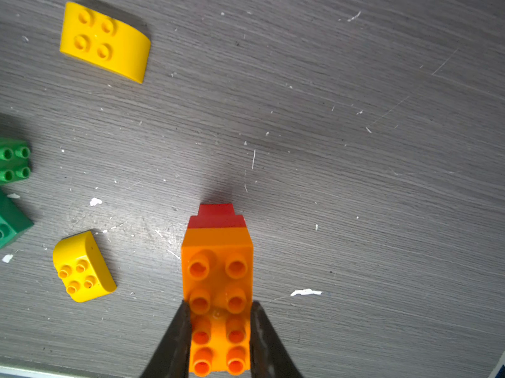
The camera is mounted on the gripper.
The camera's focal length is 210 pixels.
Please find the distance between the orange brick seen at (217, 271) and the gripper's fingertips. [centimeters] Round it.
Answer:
2 centimeters
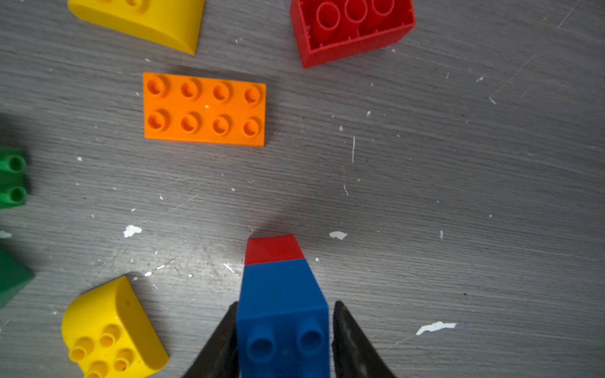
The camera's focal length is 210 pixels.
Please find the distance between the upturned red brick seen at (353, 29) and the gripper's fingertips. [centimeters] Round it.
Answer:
14 centimeters
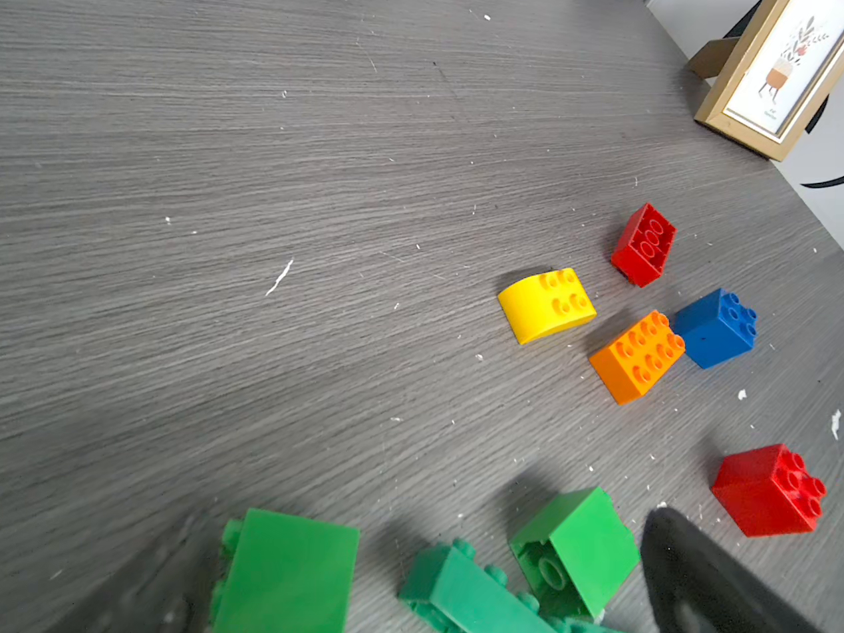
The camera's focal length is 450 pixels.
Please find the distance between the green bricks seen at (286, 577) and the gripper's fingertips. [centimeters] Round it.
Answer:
7 centimeters
